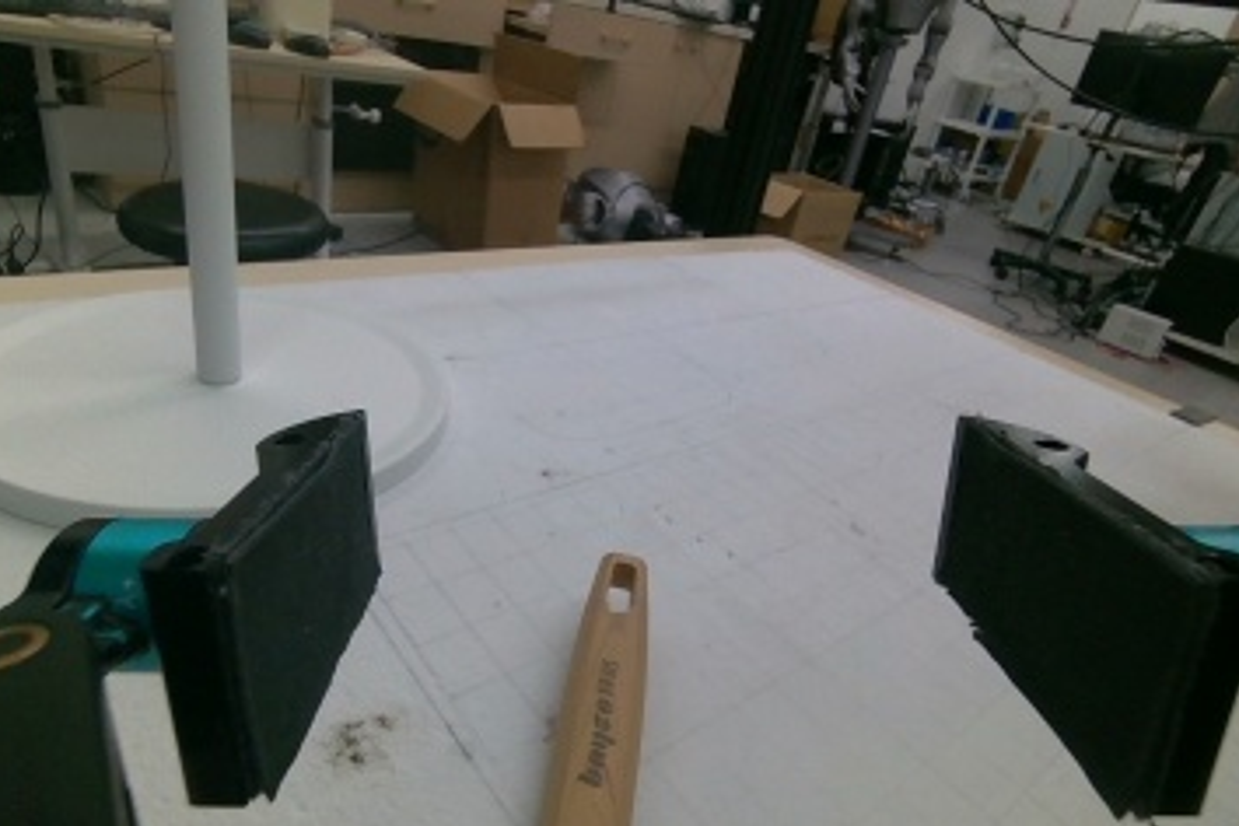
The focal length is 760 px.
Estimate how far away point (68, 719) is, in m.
0.051
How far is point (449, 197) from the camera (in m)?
2.533
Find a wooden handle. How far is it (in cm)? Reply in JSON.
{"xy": [596, 750], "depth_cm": 20.0}
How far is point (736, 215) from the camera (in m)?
1.589
